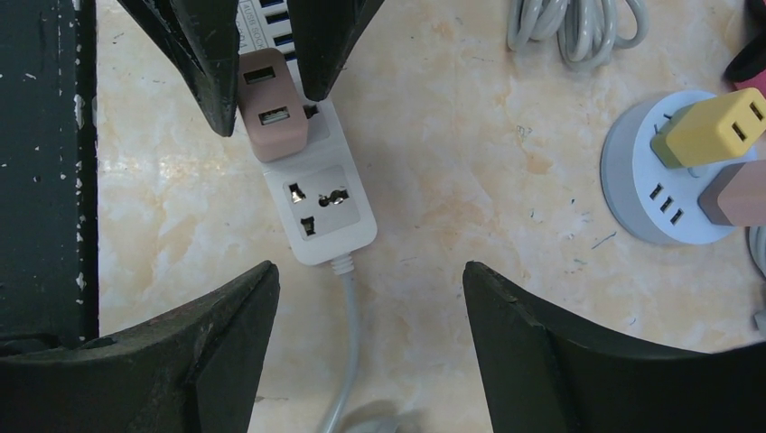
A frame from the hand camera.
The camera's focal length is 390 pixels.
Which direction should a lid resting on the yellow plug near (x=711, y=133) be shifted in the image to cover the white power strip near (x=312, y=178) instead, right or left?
left
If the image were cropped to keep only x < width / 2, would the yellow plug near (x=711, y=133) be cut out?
yes
